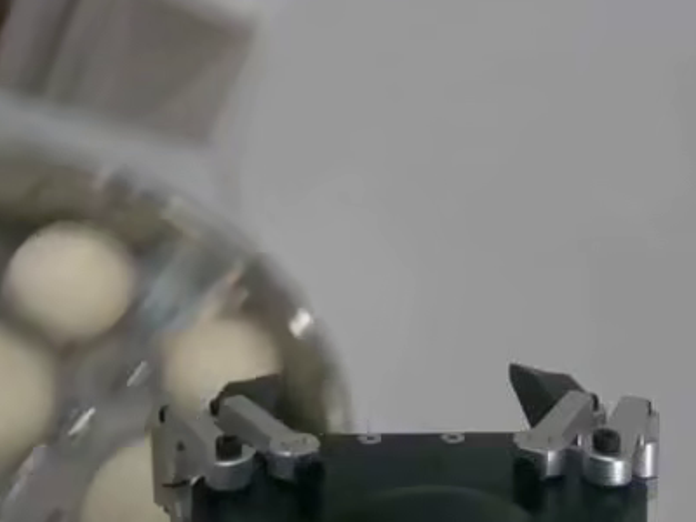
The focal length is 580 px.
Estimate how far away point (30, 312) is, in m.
0.347
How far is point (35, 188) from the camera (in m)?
0.365
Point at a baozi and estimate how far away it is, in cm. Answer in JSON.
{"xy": [68, 279], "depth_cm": 35.4}
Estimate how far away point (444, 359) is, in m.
0.559
